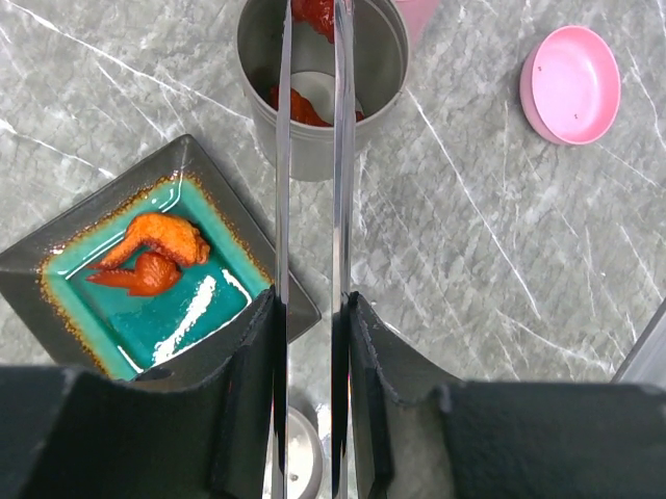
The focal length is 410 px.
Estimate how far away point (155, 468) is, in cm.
5.0
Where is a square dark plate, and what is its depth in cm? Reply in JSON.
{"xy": [88, 324], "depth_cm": 35.7}
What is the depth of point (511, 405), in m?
0.033
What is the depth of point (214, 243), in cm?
37.1
